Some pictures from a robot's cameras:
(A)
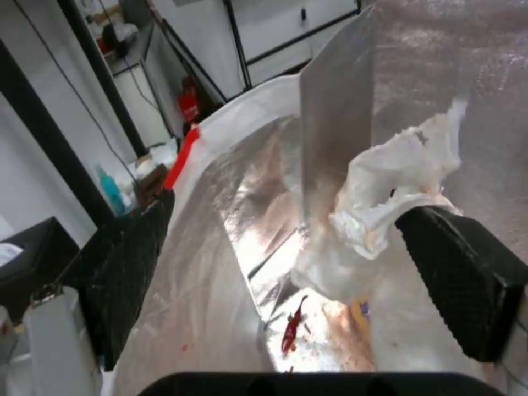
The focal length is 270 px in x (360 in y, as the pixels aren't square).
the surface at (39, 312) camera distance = 6.3 cm
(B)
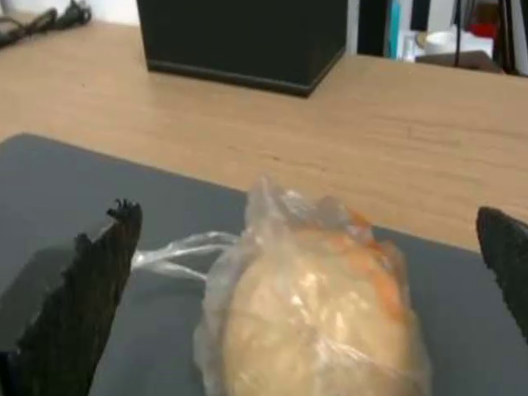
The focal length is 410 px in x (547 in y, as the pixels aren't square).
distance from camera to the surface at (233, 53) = 41.3 cm
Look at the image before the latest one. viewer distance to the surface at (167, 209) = 11.7 cm
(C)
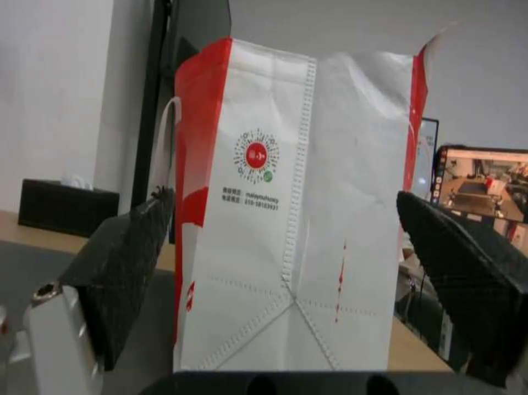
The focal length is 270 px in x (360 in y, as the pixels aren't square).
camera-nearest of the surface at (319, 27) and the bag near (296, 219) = the bag near (296, 219)
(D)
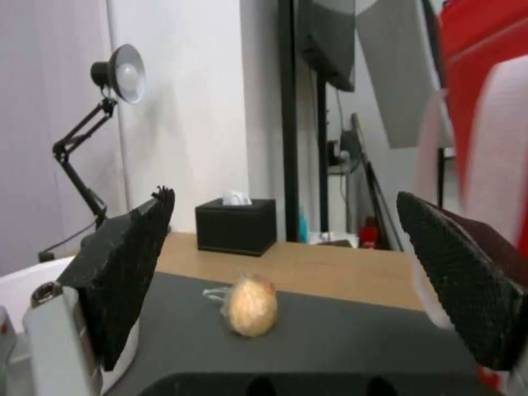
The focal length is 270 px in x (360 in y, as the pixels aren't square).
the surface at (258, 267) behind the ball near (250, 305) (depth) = 22.6 cm
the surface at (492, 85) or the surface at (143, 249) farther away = the surface at (492, 85)
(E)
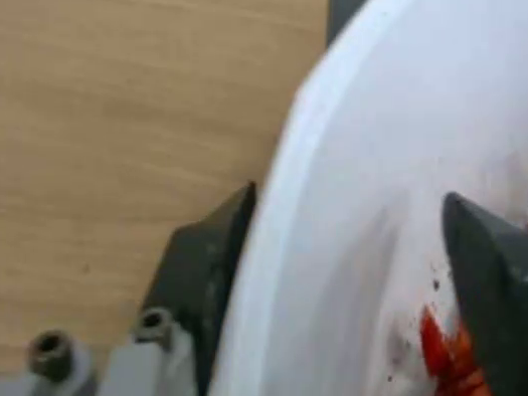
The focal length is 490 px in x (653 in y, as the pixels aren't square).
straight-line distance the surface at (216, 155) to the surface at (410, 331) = 11.2 cm
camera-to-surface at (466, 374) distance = 14.0 cm
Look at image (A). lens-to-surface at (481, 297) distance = 7.6 cm
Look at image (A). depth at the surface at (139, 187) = 101.9 cm
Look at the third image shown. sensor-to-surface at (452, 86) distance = 288.5 cm
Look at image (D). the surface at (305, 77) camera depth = 115.8 cm
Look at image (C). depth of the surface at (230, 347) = 24.8 cm
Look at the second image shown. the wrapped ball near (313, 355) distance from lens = 13.1 cm
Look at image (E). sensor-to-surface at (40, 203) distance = 21.6 cm
